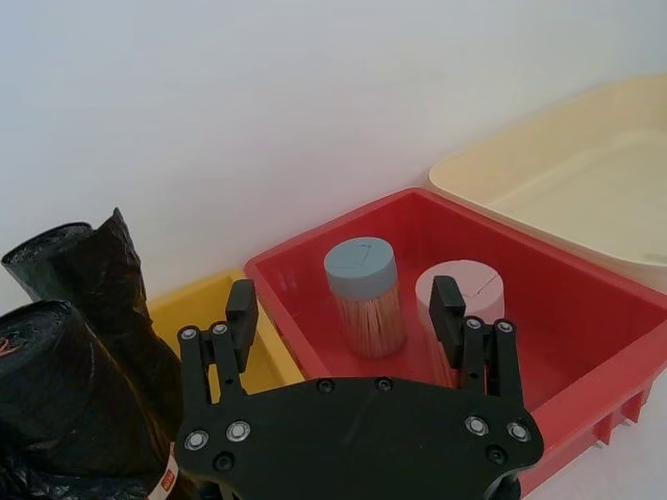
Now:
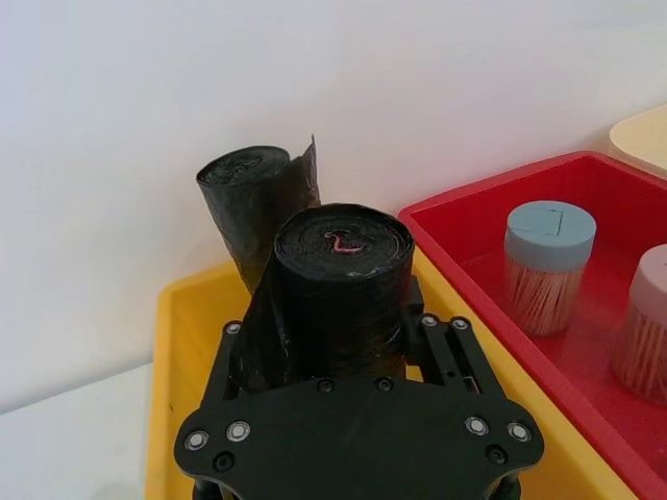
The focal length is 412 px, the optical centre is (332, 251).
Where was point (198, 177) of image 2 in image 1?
[4, 259]
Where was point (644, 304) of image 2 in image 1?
[423, 317]
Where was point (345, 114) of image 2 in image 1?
[171, 183]
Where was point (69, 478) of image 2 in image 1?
out of view
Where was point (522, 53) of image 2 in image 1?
[333, 114]
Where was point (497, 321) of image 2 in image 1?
[304, 351]
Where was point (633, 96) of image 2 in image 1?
[447, 138]
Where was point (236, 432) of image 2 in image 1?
on the gripper
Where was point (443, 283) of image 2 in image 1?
[267, 324]
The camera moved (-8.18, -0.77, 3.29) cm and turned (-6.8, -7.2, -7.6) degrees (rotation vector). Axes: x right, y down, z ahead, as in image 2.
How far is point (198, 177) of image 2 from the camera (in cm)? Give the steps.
Match in image 1: (4, 259)
Lens distortion: small
With the camera's turn undone = (4, 259) rotated by (6.8, 7.2, 7.6) degrees = (83, 174)
Shift in x = 83 − 198 = -115 px
Pixels from centre = 83 − 332 = -249 px
Depth = (focal length × move right − pixels from centre × move ahead) / shift = (412 × (-8.18) − (-249) × 3.29) / (-115) = (-3370.16 − (-819.21)) / (-115) = -2550.95 / (-115) = 22.2 cm
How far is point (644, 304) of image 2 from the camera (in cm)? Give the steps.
Match in image 1: (423, 317)
Lens distortion: small
With the camera's turn undone = (423, 317) rotated by (6.8, 7.2, 7.6) degrees = (471, 284)
Shift in x = 471 − 644 = -173 px
Pixels from centre = 471 − 332 = 139 px
Depth = (focal length × move right − pixels from centre × move ahead) / shift = (412 × (-8.18) − 139 × 3.29) / (-173) = (-3370.16 − 457.31) / (-173) = -3827.47 / (-173) = 22.1 cm
